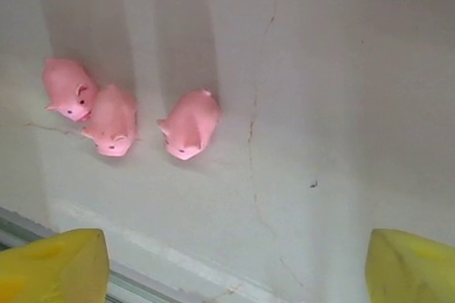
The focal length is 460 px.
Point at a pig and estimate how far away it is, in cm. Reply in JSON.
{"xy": [188, 128], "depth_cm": 28.9}
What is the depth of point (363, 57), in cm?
29.4
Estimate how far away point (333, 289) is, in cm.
28.5
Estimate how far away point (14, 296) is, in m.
0.067
